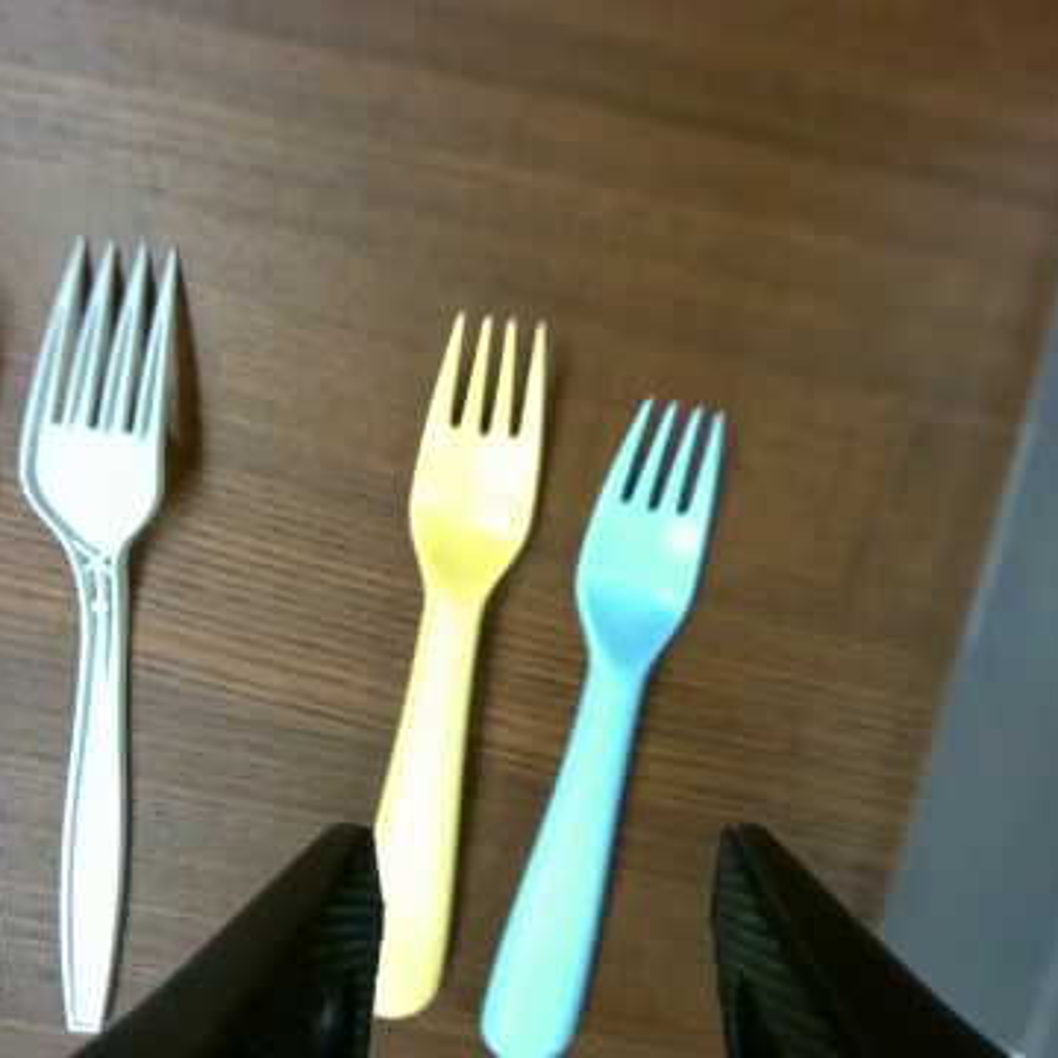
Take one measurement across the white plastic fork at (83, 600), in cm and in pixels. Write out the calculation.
Physical span: about 15.3 cm
Opposite edges: (61, 935), (106, 251)
Span in the image = sqrt((106 - 61)^2 + (935 - 251)^2) = 685 px
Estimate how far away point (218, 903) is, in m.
0.220
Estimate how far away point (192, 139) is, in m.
0.190
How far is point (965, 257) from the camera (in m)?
0.199
